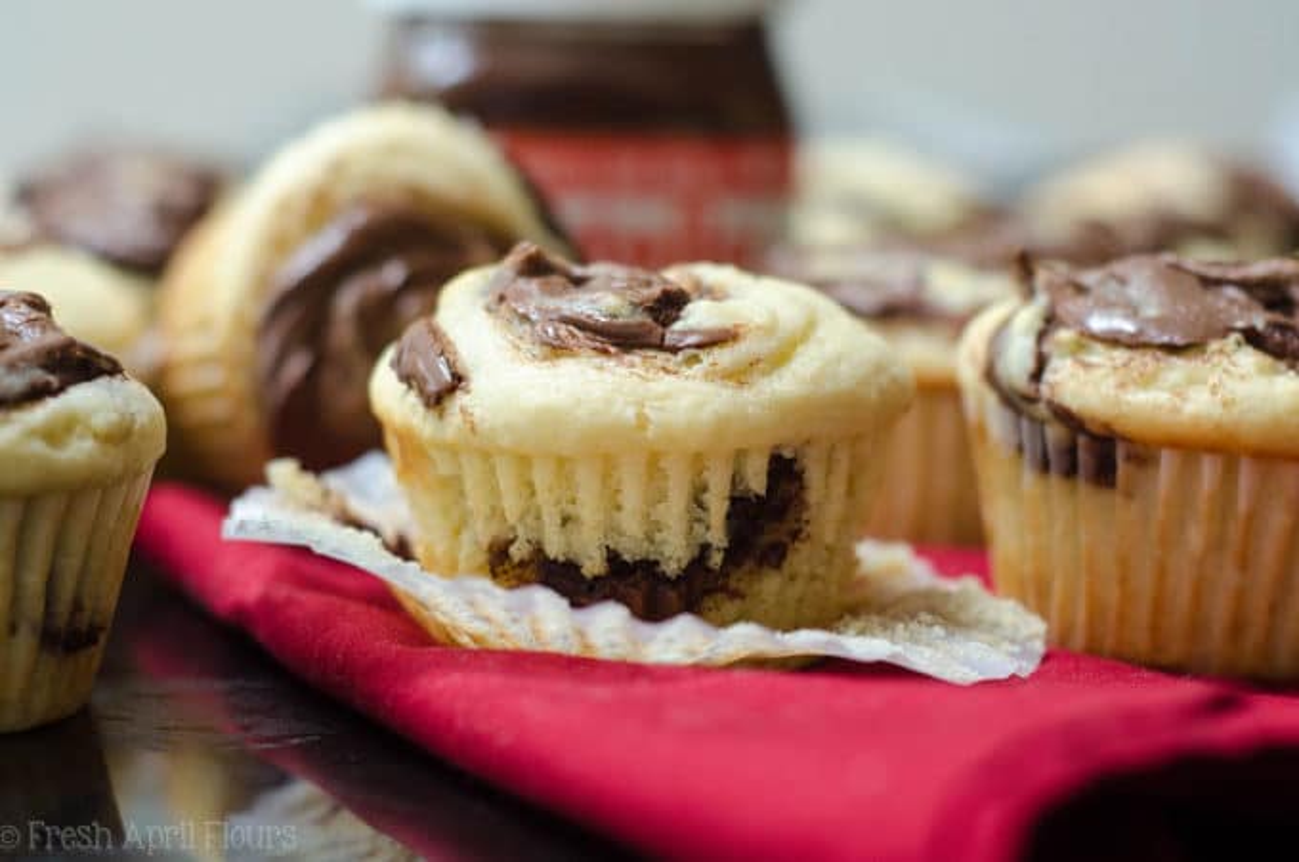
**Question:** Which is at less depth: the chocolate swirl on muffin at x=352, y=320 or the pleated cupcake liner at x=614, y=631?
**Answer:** pleated cupcake liner

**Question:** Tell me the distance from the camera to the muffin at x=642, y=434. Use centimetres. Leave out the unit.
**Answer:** 29.7

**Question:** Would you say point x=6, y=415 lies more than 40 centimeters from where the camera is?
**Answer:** No

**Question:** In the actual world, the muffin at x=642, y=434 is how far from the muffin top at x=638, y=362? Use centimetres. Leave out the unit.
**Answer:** 1.0

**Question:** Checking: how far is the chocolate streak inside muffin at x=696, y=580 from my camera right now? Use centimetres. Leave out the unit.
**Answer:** 30.7

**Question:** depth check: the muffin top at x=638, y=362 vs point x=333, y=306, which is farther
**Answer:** point x=333, y=306

